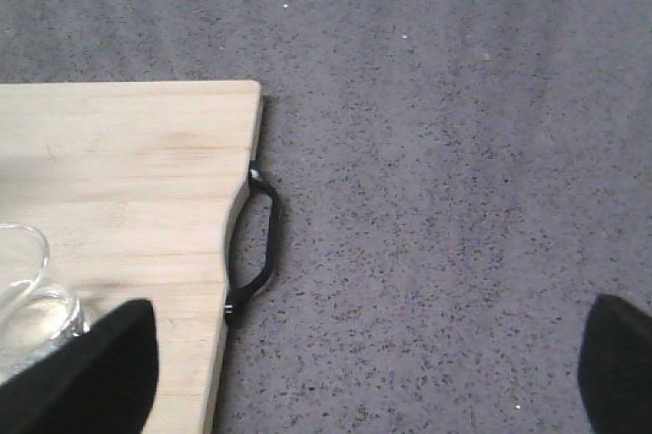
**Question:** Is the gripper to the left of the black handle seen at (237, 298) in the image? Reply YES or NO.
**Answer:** NO

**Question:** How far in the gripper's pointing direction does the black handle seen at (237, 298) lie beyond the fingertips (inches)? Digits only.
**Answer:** 6.8

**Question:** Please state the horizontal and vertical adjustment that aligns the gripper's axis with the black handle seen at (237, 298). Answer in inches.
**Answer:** left by 2.8, down by 3.9

